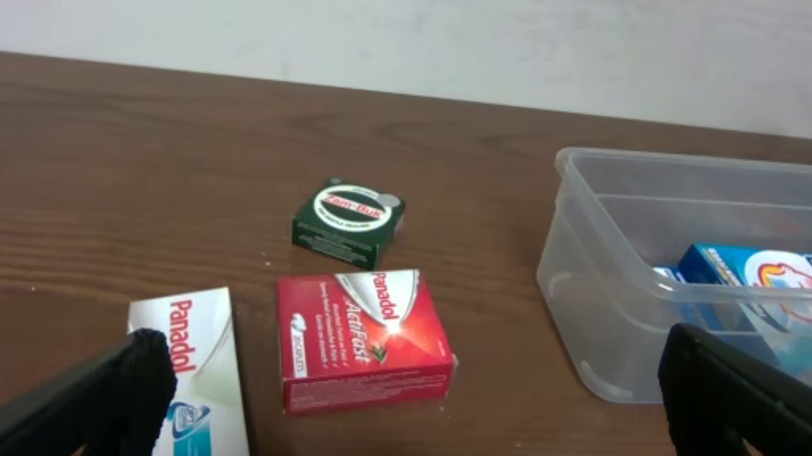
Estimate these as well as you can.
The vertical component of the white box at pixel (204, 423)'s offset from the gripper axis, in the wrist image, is 5 inches down.
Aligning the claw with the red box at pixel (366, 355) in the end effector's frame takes 1 inch left and 5 inches down.
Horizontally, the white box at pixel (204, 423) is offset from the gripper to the left.
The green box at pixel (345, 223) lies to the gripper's left.
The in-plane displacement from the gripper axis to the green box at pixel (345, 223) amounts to 2 inches left and 5 inches down.
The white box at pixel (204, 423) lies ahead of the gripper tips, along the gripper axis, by 3 inches.
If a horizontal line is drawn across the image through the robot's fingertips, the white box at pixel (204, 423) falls below it.
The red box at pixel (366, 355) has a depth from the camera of 10 inches.
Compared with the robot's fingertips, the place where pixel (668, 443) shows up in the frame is lower.
